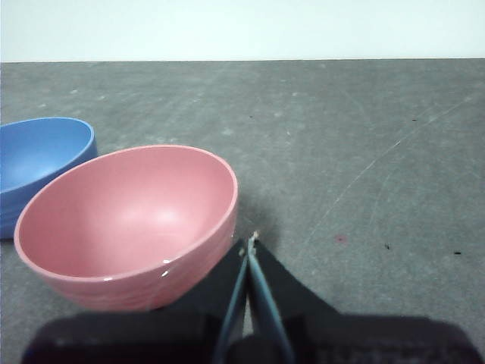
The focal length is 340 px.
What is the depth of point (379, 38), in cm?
70.0
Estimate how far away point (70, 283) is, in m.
0.173
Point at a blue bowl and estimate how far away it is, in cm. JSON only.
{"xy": [44, 147], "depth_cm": 38.2}
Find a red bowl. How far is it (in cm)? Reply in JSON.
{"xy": [122, 234], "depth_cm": 28.1}
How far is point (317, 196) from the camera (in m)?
0.349
